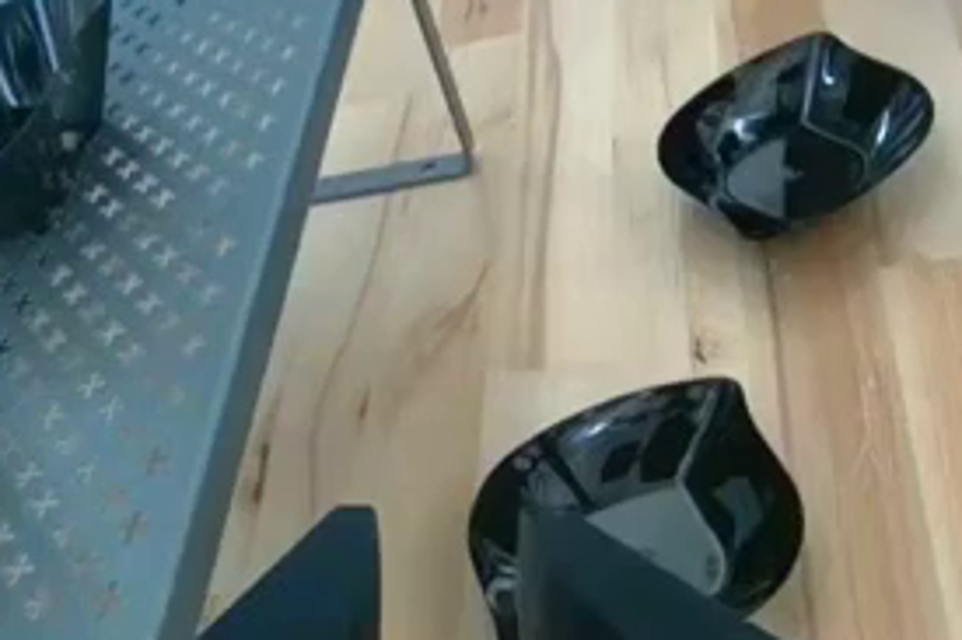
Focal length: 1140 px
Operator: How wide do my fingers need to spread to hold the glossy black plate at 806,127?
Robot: 87 mm.
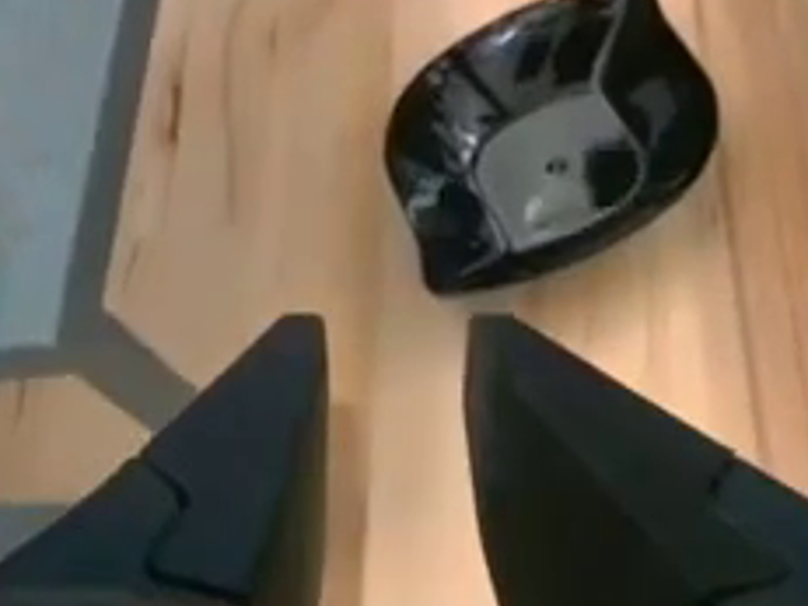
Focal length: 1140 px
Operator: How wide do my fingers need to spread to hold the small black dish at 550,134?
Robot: 88 mm.
